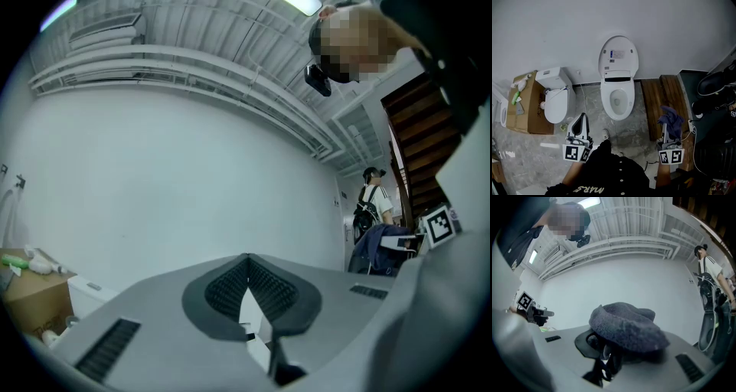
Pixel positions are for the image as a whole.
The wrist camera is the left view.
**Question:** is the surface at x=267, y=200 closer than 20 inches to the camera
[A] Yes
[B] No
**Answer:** B

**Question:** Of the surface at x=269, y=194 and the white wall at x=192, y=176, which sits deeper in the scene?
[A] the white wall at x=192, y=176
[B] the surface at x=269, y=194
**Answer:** B

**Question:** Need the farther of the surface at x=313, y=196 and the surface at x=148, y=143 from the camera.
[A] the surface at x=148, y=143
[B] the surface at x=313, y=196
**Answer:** B

